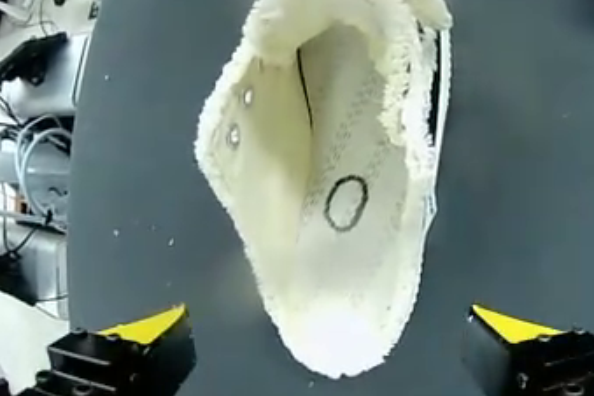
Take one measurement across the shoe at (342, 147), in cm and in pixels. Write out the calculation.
Real size ~ 8.4 cm
Edge pixels: (196, 131), (438, 158)
Apparent size = sqrt((438 - 196)**2 + (158 - 131)**2) = 244 px
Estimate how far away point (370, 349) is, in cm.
17.3
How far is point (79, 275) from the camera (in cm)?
24.7
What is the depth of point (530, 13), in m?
0.207
